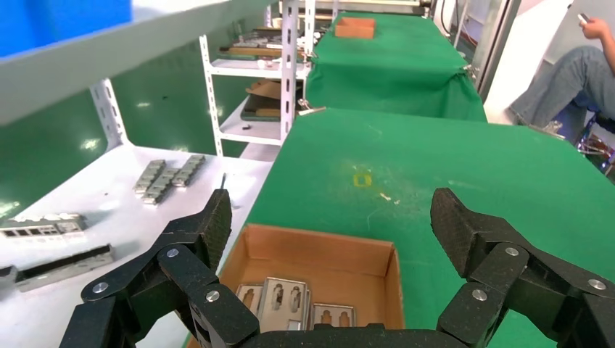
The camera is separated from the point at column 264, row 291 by 13.3 inches.
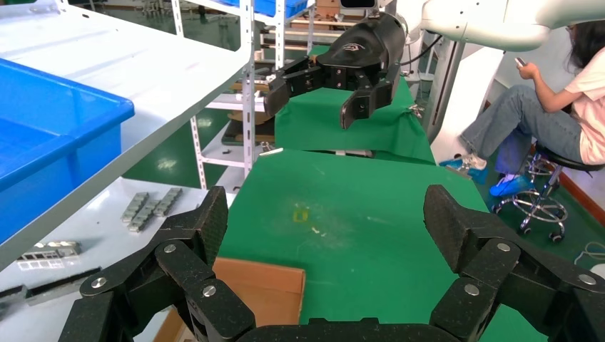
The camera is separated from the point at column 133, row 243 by 29.8 inches.
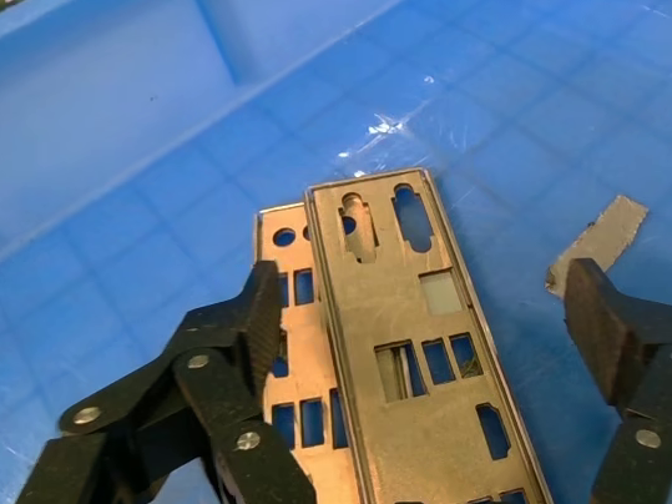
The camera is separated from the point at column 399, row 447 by 5.8 inches.
